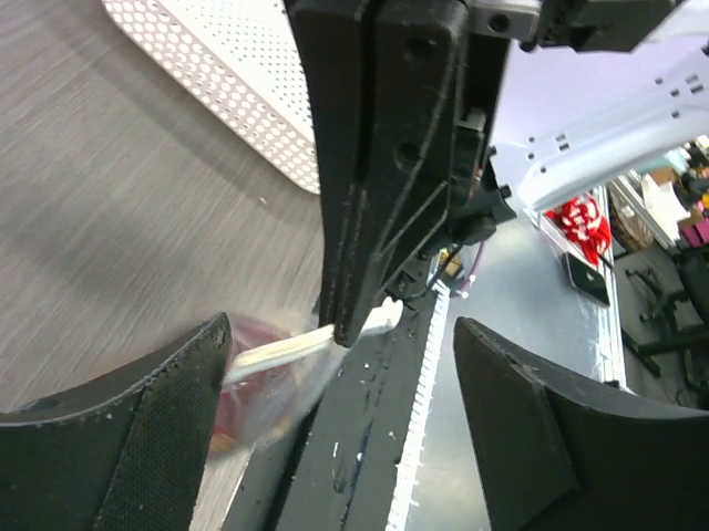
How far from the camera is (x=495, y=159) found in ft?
1.474

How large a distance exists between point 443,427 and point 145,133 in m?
0.421

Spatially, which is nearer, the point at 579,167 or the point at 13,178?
the point at 13,178

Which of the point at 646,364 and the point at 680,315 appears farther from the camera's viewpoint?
the point at 680,315

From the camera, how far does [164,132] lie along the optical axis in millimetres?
397

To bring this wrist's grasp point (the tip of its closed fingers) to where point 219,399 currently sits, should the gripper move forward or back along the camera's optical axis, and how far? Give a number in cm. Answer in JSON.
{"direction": "back", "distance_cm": 1.8}

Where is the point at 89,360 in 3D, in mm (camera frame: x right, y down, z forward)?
(-184, 64, 297)

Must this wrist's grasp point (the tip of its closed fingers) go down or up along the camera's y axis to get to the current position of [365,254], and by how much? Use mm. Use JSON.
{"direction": "up", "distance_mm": 23}

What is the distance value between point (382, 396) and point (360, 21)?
379mm

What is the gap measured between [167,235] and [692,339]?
3.738 m

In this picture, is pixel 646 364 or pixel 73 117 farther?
pixel 646 364

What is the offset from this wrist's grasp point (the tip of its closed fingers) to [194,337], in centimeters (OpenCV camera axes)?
(-4.0, 0.1, -3.3)

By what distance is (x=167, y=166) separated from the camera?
0.387m

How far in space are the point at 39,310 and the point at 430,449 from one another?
0.373 m

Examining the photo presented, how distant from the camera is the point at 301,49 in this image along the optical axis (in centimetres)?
13.2

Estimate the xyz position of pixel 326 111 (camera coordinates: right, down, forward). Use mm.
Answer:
(-10, -51, 142)

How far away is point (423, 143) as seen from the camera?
13.7cm

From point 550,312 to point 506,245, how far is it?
13.5cm

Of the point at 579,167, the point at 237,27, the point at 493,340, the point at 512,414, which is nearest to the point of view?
the point at 512,414

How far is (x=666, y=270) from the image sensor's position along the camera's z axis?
12.681ft

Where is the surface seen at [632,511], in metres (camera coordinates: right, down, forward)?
(0.039, 0.034, 0.061)

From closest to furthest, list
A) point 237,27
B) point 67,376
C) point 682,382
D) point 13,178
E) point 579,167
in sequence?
point 67,376 < point 13,178 < point 579,167 < point 237,27 < point 682,382

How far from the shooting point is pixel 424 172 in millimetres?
173

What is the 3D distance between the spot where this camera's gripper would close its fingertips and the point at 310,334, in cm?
2.0

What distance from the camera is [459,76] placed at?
133 mm

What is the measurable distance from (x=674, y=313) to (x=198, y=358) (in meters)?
4.460

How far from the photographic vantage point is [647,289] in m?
3.689
